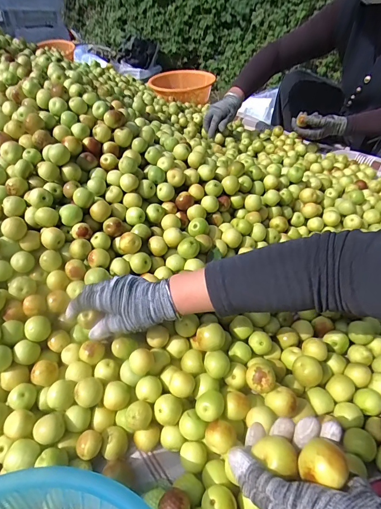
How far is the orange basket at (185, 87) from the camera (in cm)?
129.1
